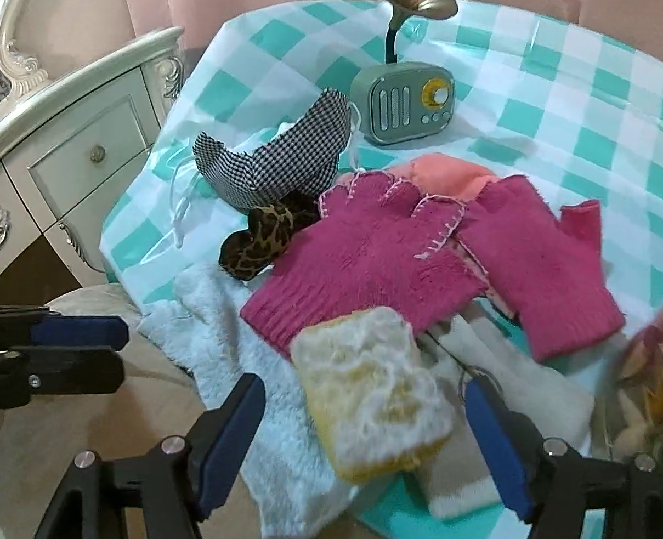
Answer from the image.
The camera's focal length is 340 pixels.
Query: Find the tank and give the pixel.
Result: The camera can't see the tank from here.
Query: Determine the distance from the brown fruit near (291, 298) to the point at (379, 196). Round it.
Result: The camera can't see the brown fruit from here.
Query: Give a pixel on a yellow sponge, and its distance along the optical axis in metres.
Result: (372, 391), 0.11 metres
